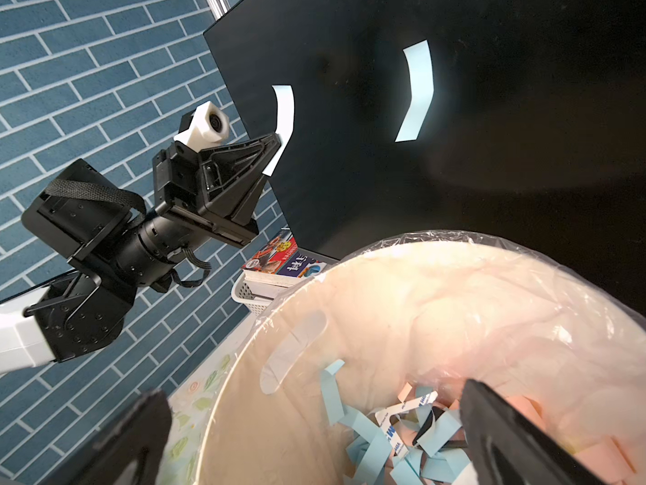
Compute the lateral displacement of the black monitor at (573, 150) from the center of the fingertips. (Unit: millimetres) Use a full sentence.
Lining my fingers up with the black monitor at (573, 150) takes a sideways move of 178 millimetres to the right.
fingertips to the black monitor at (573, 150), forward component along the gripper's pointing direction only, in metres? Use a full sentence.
The forward distance from the fingertips along the gripper's axis to the black monitor at (573, 150) is 0.142 metres.
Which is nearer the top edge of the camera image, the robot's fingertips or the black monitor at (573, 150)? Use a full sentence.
The black monitor at (573, 150) is nearer the top of the camera image than the robot's fingertips.
